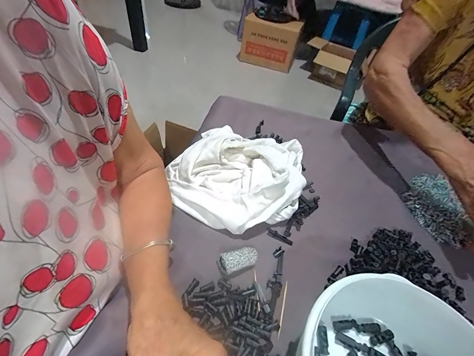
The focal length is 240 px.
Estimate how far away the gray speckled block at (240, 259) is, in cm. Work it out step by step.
Opposite edges: (219, 266), (257, 253)
Real span ≈ 5.0 cm
Apparent span = √((257 − 219)² + (266 − 253)²) = 40 px
Depth = focal length × real span ÷ apparent span = 240 × 5.0 ÷ 40 = 30.0 cm
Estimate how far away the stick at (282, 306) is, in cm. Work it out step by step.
Opposite edges: (286, 281), (278, 339)
Real span ≈ 6.5 cm
Apparent span = √((286 − 278)² + (339 − 281)²) = 59 px
Depth = focal length × real span ÷ apparent span = 240 × 6.5 ÷ 59 = 26.4 cm
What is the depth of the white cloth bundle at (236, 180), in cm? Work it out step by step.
Opposite edges: (167, 181), (306, 181)
Real span ≈ 20.9 cm
Apparent span = 306 − 167 = 139 px
Depth = focal length × real span ÷ apparent span = 240 × 20.9 ÷ 139 = 36.1 cm
